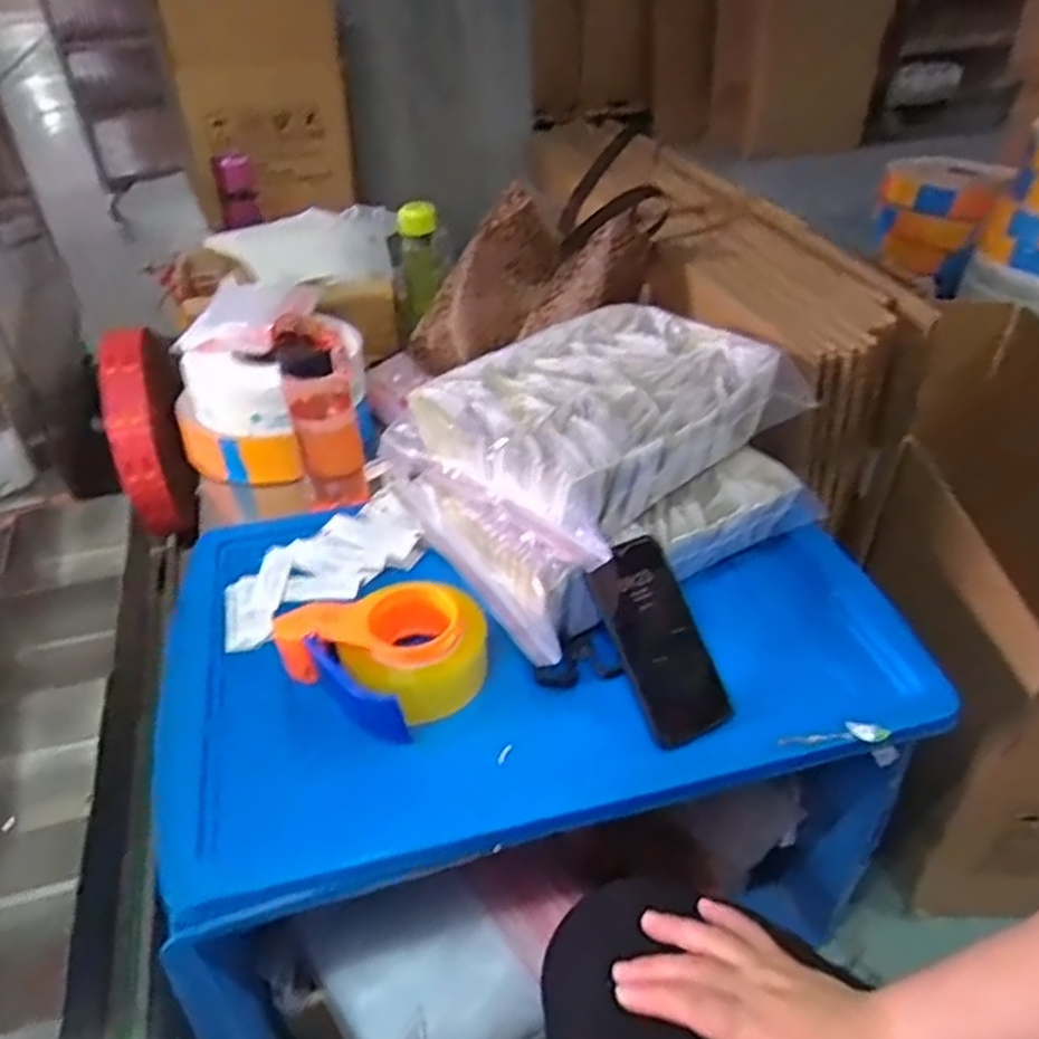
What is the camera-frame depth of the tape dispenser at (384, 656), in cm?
68.4
